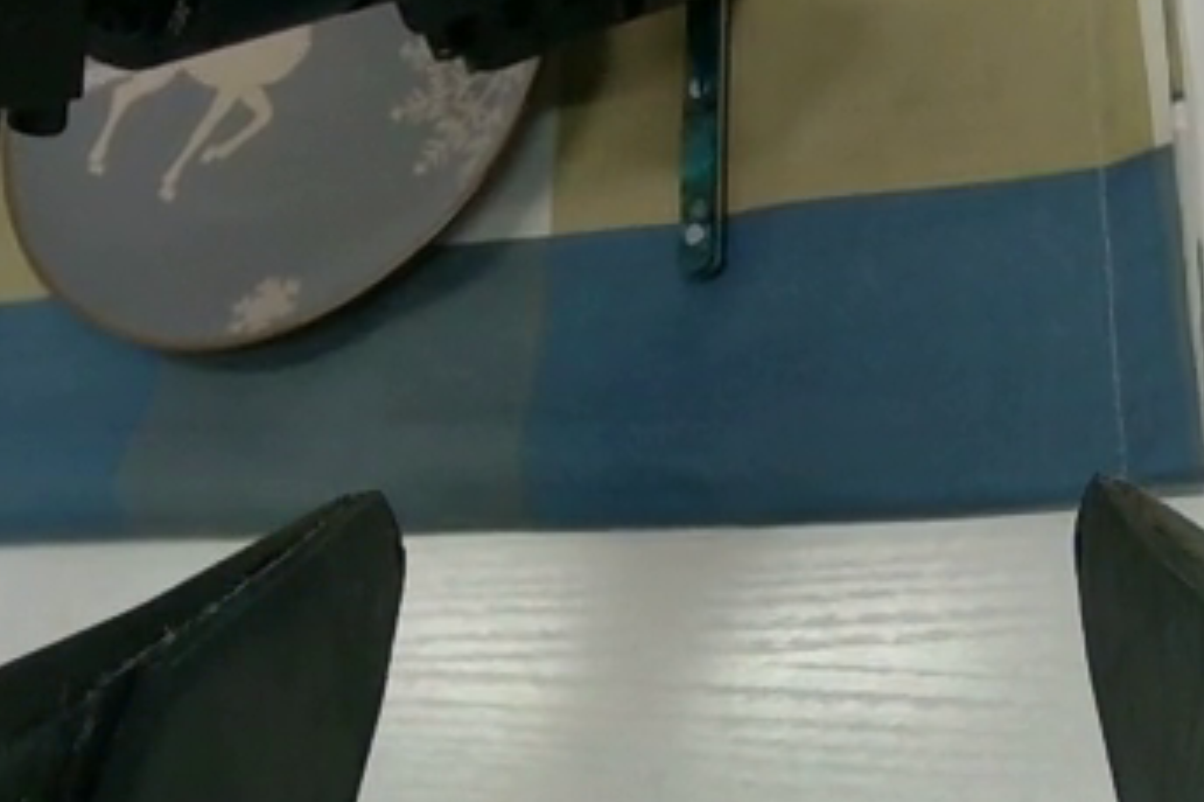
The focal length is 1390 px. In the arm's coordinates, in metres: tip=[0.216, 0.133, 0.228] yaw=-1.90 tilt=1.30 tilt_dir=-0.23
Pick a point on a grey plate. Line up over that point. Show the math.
Grey plate: at (236, 180)
Spot straight below the gripper: (1048, 750)
Gap right in the image ≈ -0.247 m
Gap up in the image ≈ 0.190 m
Image right, in the arm's axes = (cos(yaw), sin(yaw)) = (cos(-1.90), sin(-1.90)) = (-0.323, -0.946)
Image up, in the arm's axes = (-sin(yaw), cos(yaw)) = (0.946, -0.323)
Move = gap right * image right + gap up * image up = -0.247 * (-0.323, -0.946) + 0.190 * (0.946, -0.323) = (0.260, 0.172) m
Goal = tip + move = (0.216, 0.133) + (0.260, 0.172) = (0.476, 0.305) m
Length of the move = sqrt(0.260^2 + 0.172^2) = 0.312 m
Already lined up (within 0.02 m)? 0.312 >= 0.02, so no
